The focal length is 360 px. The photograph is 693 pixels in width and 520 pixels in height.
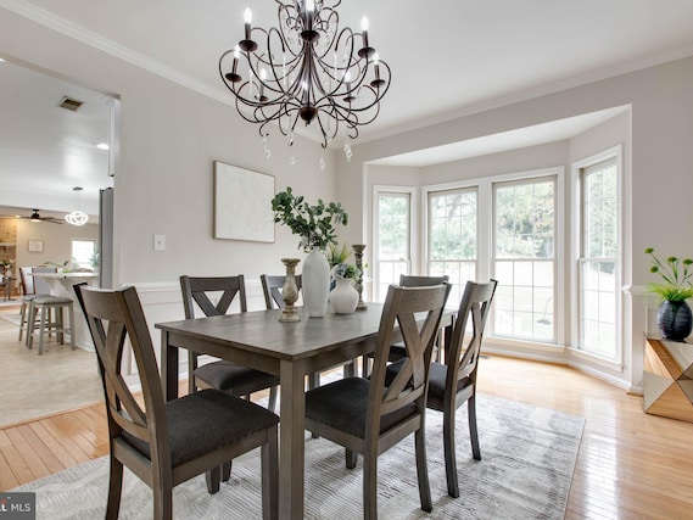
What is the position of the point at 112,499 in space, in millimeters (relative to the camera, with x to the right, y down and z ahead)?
(-843, 864, 1295)

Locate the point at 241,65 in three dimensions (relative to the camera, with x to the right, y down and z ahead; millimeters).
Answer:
(-852, -1582, 2934)

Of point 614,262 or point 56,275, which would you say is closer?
point 614,262

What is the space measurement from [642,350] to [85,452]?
3.98m

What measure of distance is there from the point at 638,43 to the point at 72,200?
10.8m

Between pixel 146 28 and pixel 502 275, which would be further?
pixel 502 275

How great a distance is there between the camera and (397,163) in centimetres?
471

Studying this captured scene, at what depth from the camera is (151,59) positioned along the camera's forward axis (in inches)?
113

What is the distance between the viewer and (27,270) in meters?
5.75

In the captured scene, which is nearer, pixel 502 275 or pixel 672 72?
pixel 672 72

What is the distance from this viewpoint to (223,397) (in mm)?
1477

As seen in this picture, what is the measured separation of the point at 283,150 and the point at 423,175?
188 centimetres

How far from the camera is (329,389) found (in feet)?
5.40

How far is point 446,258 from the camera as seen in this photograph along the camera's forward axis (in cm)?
467

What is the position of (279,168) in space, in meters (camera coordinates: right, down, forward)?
(-0.76, -1.03, 4.07)

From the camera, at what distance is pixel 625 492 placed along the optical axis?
171cm

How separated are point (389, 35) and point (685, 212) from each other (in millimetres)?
2575

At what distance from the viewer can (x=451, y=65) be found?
3.00 metres

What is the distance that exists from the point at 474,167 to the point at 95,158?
18.5ft

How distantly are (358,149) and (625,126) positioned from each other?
9.12ft

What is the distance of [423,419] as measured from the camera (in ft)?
5.16

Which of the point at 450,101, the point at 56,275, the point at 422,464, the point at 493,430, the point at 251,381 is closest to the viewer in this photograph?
the point at 422,464

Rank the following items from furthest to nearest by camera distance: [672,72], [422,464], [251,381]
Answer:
[672,72], [251,381], [422,464]
